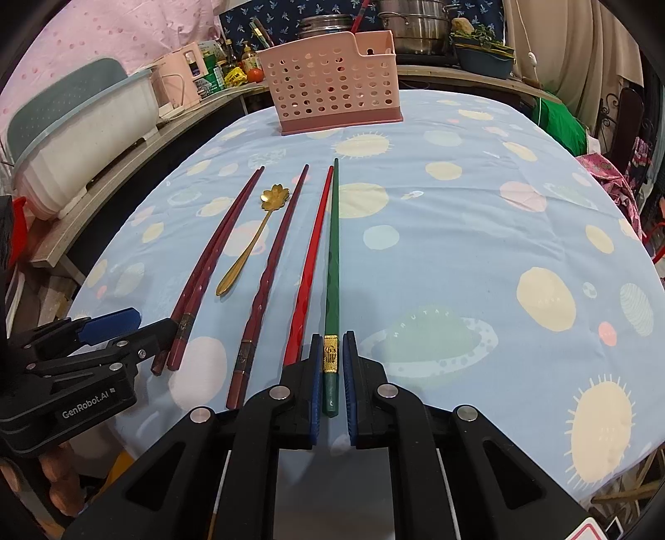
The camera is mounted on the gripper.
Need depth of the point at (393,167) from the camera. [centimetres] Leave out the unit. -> 22.6
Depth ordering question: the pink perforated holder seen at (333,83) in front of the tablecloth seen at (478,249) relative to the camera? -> no
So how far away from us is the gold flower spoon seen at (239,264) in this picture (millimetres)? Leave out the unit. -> 177
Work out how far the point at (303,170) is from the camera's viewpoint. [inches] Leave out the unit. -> 9.8
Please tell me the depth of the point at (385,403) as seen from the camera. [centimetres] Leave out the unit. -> 7.3
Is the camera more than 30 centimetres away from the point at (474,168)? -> no
